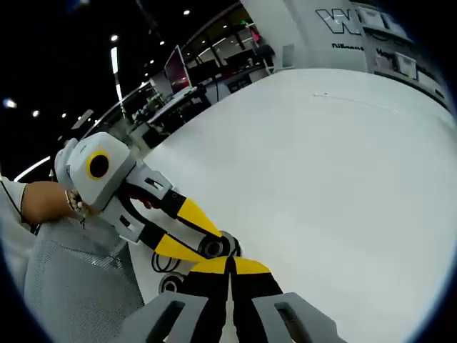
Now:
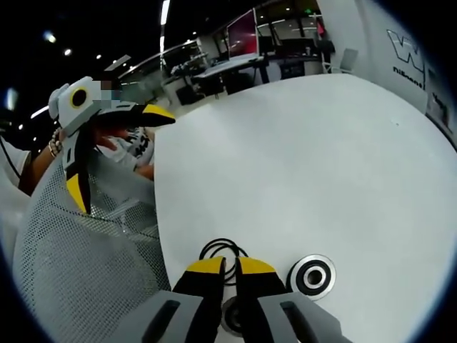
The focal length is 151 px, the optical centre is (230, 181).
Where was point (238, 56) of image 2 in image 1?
[179, 92]
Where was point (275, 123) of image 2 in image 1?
[204, 144]
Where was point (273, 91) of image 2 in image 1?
[209, 115]
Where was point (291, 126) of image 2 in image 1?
[216, 141]
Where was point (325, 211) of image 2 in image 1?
[235, 197]
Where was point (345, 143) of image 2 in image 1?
[260, 135]
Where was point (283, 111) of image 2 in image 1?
[212, 131]
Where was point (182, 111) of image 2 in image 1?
[152, 154]
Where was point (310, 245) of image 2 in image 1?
[223, 227]
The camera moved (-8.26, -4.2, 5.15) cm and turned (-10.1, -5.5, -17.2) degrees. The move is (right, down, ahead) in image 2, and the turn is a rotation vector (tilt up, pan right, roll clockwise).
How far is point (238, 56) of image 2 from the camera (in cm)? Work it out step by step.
Match in image 1: (179, 92)
Lens distortion: too large to triangulate
Estimated depth ~ 54.9 cm
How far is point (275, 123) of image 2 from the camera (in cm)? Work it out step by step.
Match in image 1: (204, 144)
Lens distortion: too large to triangulate
Estimated depth ~ 27.7 cm
